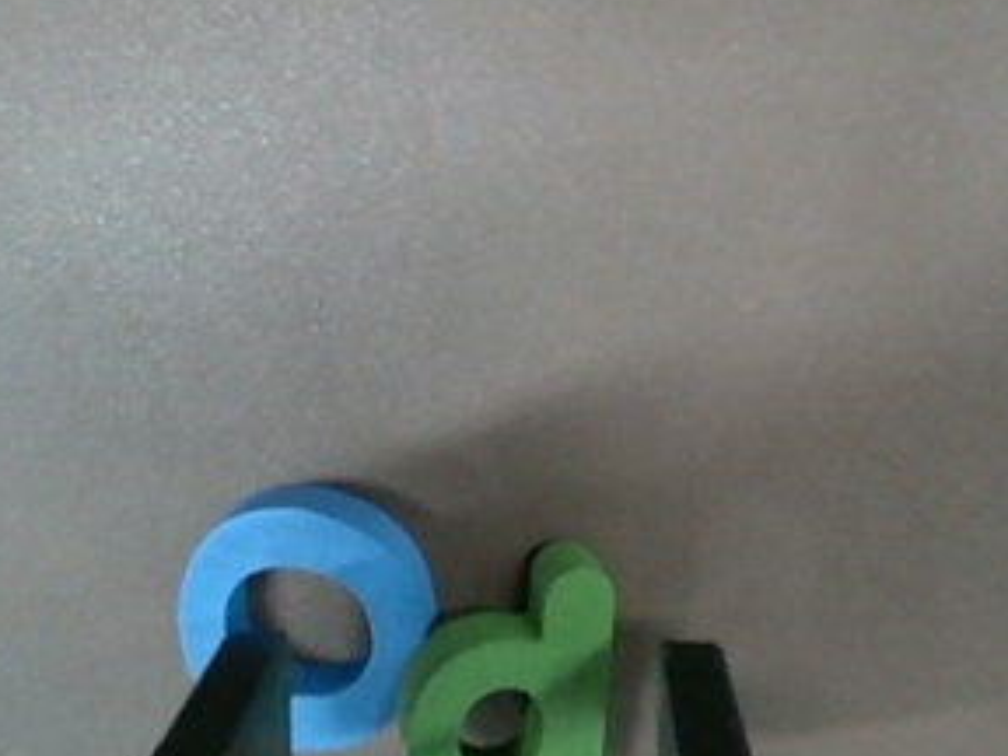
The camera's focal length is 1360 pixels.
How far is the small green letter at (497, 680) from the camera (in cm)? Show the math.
True span ≈ 2.4 cm
Edge pixels: (407, 680), (607, 680)
Span in pixels = 607 - 407 = 200 px
Depth = focal length × true span / span in pixels = 1360 × 2.4 / 200 = 16.3 cm
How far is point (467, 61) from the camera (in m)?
0.16
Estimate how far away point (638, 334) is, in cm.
16.1
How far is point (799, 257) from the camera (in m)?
0.16
